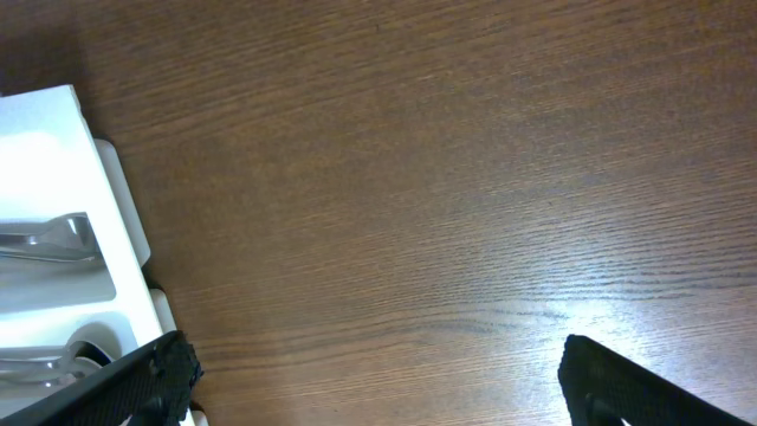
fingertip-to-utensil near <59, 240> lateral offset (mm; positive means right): -216
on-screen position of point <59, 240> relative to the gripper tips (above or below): above
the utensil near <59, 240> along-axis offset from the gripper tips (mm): 153
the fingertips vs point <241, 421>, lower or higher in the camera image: higher
